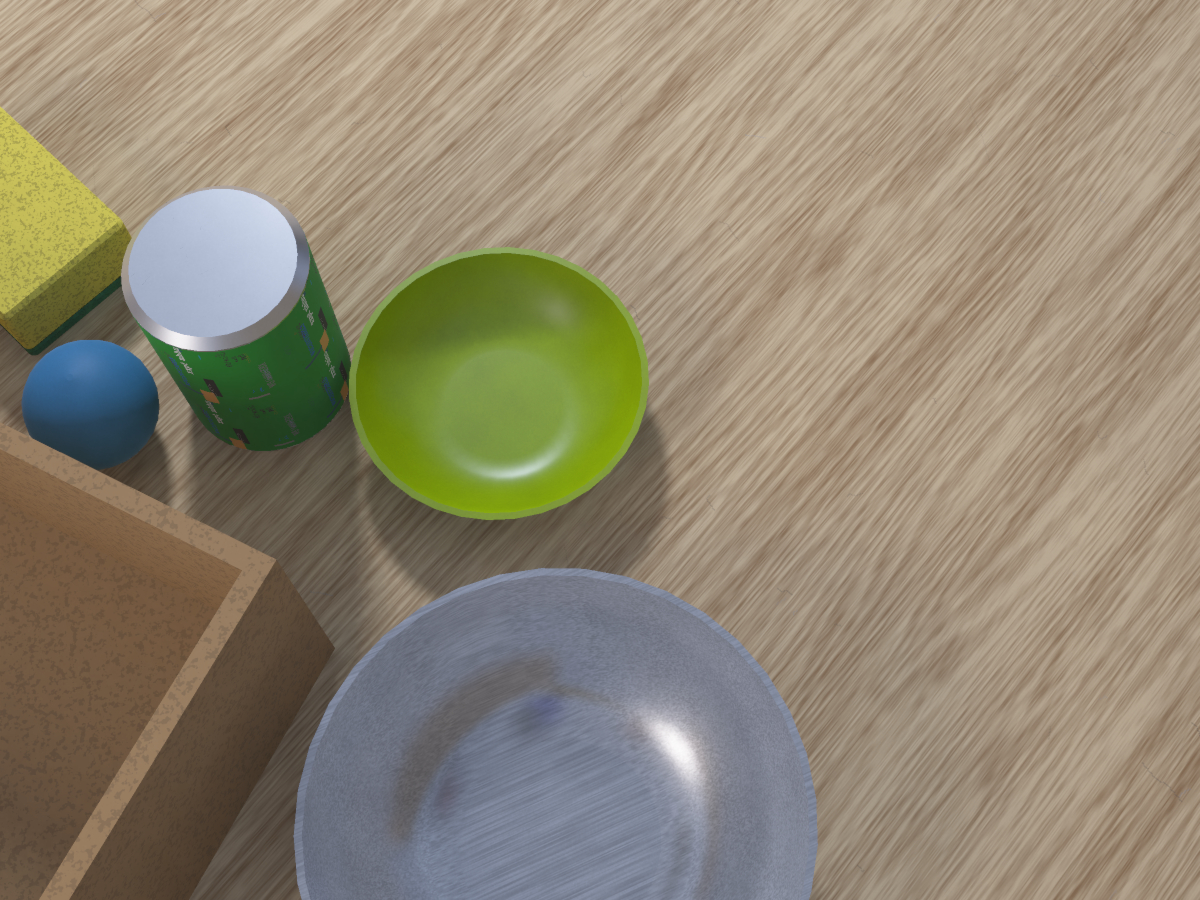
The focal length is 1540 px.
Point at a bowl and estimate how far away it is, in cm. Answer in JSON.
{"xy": [498, 383], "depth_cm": 69.7}
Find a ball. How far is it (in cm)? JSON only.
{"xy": [91, 402], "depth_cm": 64.2}
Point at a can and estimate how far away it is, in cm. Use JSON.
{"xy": [239, 316], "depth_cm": 59.3}
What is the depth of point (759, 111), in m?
0.756
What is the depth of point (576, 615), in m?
0.621
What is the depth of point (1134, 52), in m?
0.766
